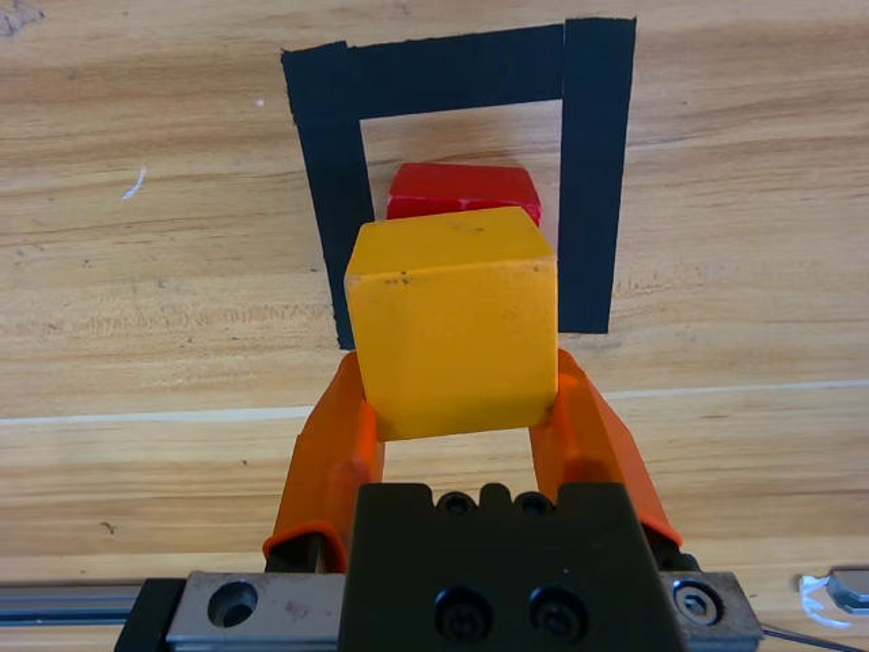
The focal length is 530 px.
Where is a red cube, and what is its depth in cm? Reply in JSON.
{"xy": [462, 190], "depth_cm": 14.1}
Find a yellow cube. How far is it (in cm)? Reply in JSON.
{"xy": [451, 319], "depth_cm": 10.9}
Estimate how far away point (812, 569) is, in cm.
26.3
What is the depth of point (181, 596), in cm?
7.8
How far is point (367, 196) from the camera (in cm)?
17.7
